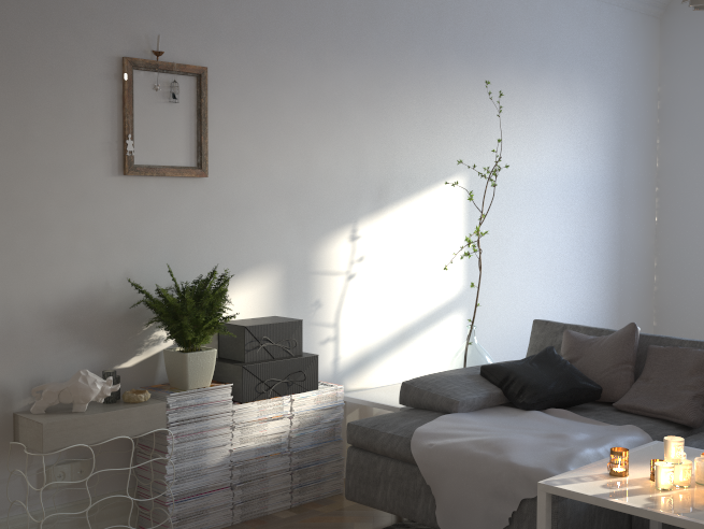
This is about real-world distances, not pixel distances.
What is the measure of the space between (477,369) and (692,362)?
0.97 m

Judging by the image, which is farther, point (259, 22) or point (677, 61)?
point (677, 61)

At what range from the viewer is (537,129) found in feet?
18.9

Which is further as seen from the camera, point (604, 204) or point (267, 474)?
point (604, 204)

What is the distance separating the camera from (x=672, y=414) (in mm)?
3937

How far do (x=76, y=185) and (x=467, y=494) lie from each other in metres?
1.89

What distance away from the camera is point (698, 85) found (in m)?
6.51

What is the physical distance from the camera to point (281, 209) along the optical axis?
4.42 metres

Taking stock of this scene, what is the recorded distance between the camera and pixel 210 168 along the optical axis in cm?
415

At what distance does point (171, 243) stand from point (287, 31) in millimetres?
1143

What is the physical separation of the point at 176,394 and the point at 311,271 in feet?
3.44

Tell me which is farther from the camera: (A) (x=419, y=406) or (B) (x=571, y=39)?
(B) (x=571, y=39)

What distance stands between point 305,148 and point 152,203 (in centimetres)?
86

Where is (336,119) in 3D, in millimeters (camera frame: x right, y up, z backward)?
(-72, 702, -4631)

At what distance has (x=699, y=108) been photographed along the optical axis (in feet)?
21.3

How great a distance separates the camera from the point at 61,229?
370 cm

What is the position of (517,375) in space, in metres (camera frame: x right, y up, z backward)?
(0.73, -0.49, -4.20)

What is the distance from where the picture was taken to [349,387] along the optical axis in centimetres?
478

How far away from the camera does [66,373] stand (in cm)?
375

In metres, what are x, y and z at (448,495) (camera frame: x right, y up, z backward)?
(0.36, -0.86, -3.56)

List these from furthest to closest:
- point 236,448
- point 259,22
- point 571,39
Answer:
point 571,39
point 259,22
point 236,448

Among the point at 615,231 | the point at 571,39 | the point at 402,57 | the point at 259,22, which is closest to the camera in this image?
the point at 259,22

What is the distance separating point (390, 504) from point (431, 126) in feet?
7.03
